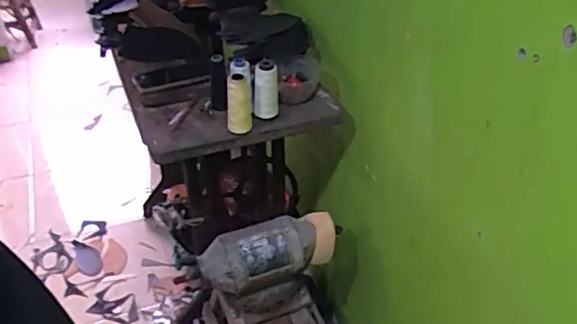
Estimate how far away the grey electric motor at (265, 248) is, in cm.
118.9
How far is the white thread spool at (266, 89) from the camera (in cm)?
111.2
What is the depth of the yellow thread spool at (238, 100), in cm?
107.8
